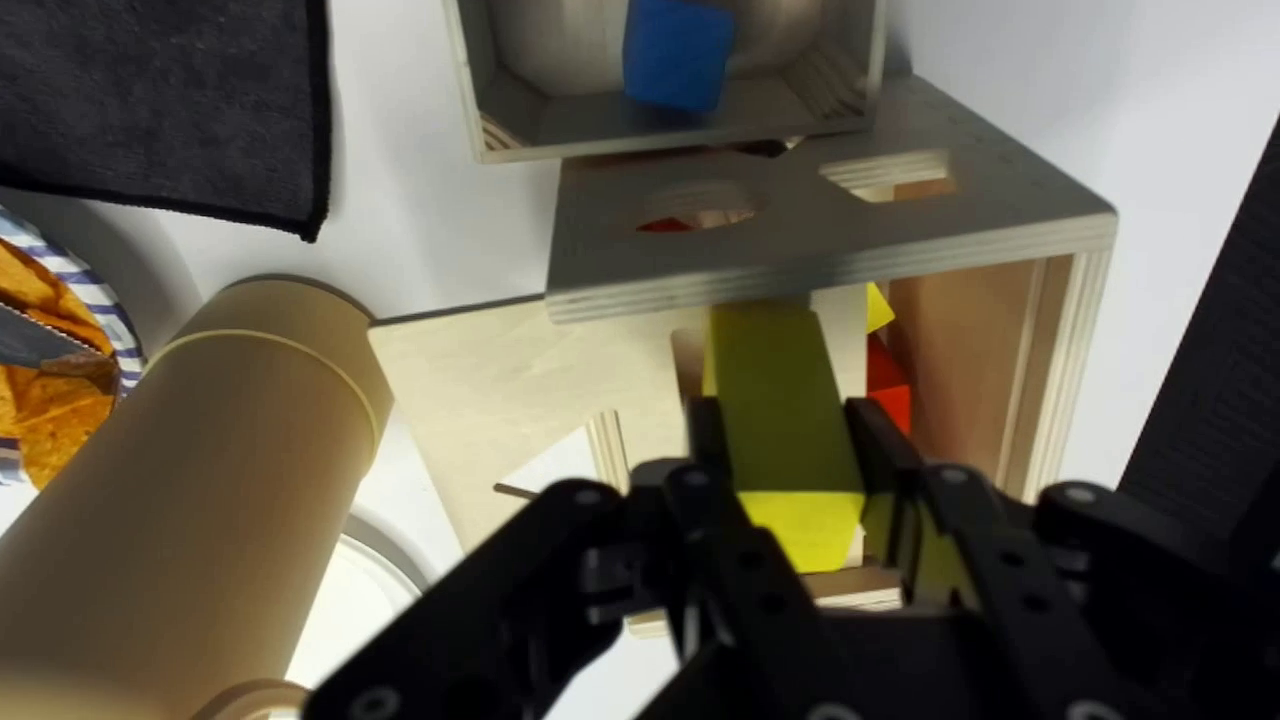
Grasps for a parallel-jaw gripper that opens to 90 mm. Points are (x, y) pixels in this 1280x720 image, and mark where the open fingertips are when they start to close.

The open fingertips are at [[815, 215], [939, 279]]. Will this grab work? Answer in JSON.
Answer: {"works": false, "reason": "slips"}

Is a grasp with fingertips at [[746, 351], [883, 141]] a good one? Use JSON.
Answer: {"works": true}

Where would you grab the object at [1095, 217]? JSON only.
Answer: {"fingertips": [[826, 350], [942, 127]]}

